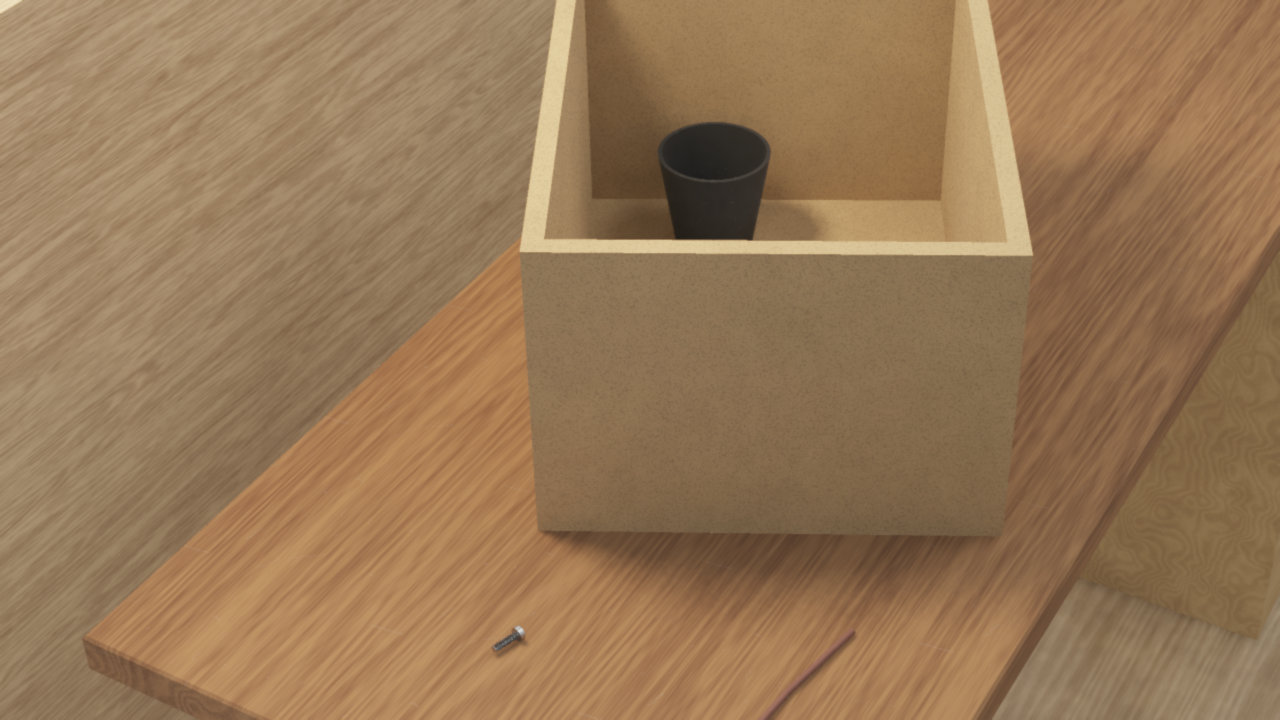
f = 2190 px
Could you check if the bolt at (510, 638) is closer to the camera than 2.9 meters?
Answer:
Yep.
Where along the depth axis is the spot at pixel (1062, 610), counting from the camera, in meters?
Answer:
2.63 meters.
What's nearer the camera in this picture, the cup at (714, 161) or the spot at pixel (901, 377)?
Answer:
The spot at pixel (901, 377).
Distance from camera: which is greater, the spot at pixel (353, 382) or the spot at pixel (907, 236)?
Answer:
The spot at pixel (353, 382).
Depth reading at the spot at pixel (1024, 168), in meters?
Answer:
1.75 meters.
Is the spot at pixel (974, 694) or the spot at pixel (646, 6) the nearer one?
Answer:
The spot at pixel (974, 694).
